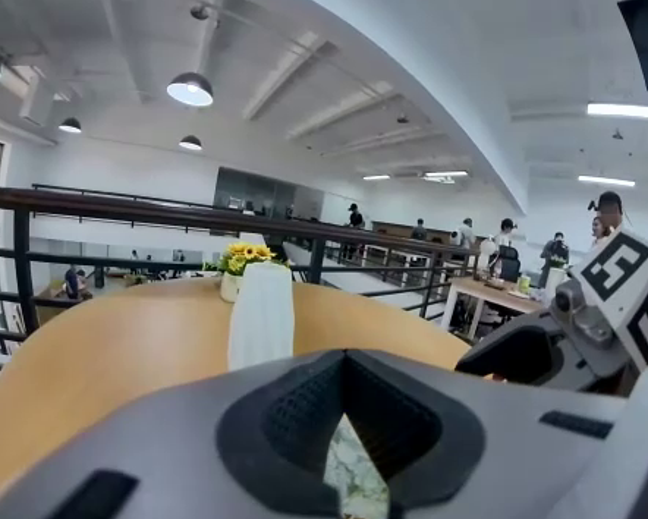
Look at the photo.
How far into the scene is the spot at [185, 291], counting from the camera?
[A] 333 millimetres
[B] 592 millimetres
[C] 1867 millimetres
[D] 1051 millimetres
B
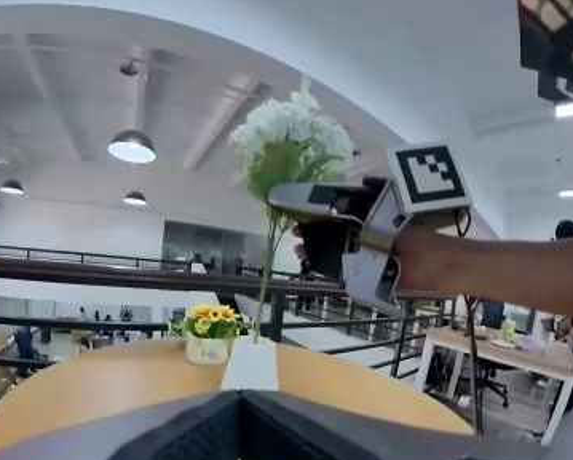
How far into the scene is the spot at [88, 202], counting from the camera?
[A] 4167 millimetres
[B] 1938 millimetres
A
